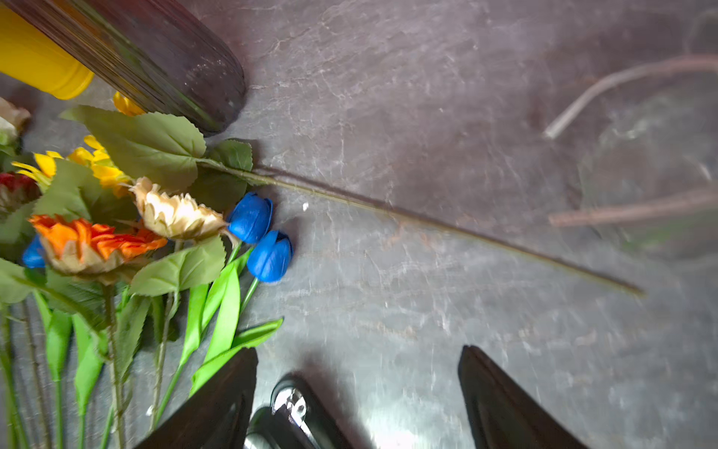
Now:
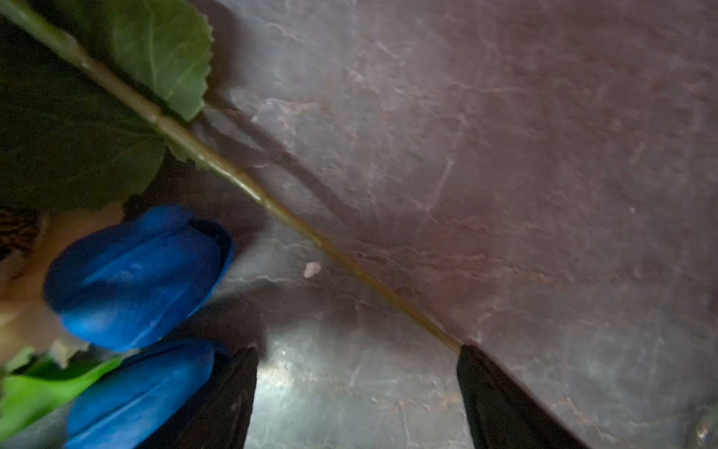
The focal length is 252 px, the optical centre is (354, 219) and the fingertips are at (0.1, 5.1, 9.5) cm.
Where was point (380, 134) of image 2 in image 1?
[312, 146]
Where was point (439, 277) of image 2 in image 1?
[358, 186]
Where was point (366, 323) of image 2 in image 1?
[334, 219]
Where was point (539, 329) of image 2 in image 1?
[422, 186]
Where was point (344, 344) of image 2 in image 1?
[328, 232]
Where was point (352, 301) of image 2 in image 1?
[325, 212]
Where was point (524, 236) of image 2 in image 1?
[390, 149]
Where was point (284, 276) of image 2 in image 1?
[296, 213]
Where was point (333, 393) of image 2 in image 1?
[331, 257]
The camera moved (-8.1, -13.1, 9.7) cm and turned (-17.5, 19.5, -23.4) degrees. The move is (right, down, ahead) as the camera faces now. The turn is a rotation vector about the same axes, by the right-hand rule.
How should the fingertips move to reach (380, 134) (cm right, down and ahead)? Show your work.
Match in image 1: (312, 146)
Lens distortion: small
Corrected for the turn = (312, 146) rotated by (17.5, -19.5, 23.4) degrees = (263, 3)
Disparity in y = 3 - 134 = -131 px
Pixels from centre = 3 - 219 = -216 px
Depth = (focal length · move down - pixels from centre · move ahead) / disparity = (252 · (-13.1) - (-216) · 9.7) / (-131) = (-3301.2 - (-2095.2)) / (-131) = -1206 / (-131) = 9.2 cm
Right of the camera ≈ 1.0 cm
Down from the camera ≈ -2.9 cm
Offset = (right, down, depth) - fingertips = (1.0, -2.9, 9.2) - (0.1, 5.1, 9.5) = (0.9, -8.0, -0.3) cm
Between the fingers? no
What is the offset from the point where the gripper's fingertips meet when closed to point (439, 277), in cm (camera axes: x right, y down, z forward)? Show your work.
Match in image 1: (358, 186)
Lens distortion: small
Corrected for the turn = (358, 186) rotated by (17.5, -19.5, 23.4) degrees = (300, 86)
Disparity in y = 86 - 277 = -191 px
Pixels from centre = 86 - 219 = -133 px
Depth = (focal length · move down - pixels from centre · move ahead) / disparity = (252 · (-13.1) - (-133) · 9.7) / (-191) = (-3301.2 - (-1290.1)) / (-191) = -2011.1 / (-191) = 10.5 cm
Right of the camera = (x - centre x) · depth / focal length = (439 - 354) · 10.5 / 252 = 3.5 cm
Down from the camera = (y - centre y) · depth / focal length = (277 - 219) · 10.5 / 252 = 2.4 cm
Offset = (right, down, depth) - fingertips = (3.5, 2.4, 10.5) - (0.1, 5.1, 9.5) = (3.4, -2.7, 1.0) cm
Between the fingers? no
